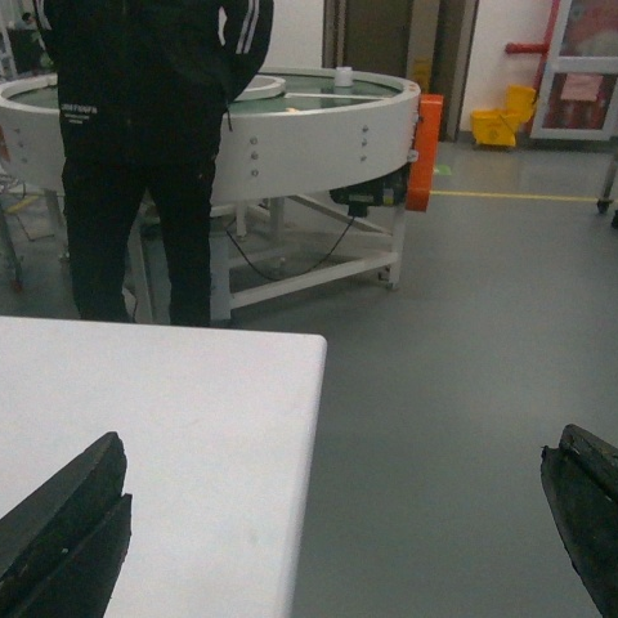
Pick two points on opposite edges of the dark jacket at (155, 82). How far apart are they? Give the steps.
Physical size: about 46.0 cm
Edges: (59, 82), (247, 82)
Apparent size = 247 - 59 = 188 px
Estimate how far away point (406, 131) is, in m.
1.850
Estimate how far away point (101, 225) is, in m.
1.284
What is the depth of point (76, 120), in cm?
120.4
